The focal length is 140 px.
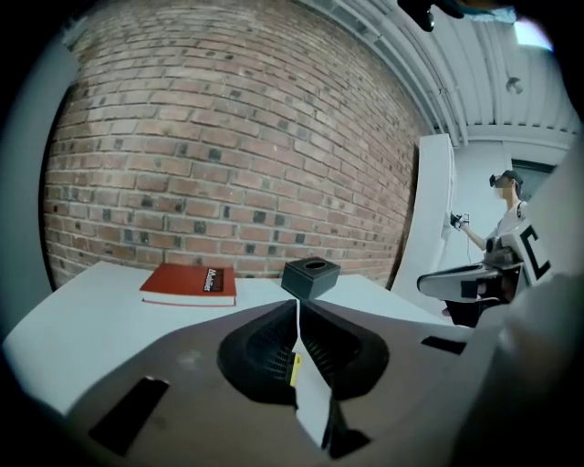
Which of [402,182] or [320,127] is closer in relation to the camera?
[320,127]

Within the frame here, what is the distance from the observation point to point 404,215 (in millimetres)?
930

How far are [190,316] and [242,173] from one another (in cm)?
42.0

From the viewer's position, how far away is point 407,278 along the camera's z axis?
34.11 inches

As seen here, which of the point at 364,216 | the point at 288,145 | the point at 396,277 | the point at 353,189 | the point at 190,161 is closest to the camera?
the point at 190,161

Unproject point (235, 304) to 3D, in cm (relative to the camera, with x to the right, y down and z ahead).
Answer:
(-15.4, 18.8, 32.5)

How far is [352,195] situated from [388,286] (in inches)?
38.70

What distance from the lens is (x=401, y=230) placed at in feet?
3.13

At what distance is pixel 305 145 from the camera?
1.549 feet

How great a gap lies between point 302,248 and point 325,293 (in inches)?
7.80

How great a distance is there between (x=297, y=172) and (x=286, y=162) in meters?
0.05

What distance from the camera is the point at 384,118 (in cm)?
63.3

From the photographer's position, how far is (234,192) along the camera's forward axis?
1.338 feet

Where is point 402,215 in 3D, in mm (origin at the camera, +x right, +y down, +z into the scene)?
(853, -140, 916)

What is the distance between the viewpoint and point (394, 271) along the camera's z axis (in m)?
1.05

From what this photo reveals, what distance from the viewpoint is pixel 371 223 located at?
0.74 m

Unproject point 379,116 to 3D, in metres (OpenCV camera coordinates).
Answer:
(0.517, -0.716, 0.607)

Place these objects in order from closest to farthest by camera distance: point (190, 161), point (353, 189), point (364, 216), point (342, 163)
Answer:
point (190, 161) → point (342, 163) → point (353, 189) → point (364, 216)

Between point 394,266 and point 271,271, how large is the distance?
1.10 m

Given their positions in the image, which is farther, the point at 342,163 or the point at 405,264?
the point at 405,264

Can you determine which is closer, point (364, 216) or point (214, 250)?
point (214, 250)

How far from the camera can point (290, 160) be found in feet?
1.52

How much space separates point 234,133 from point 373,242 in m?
0.89
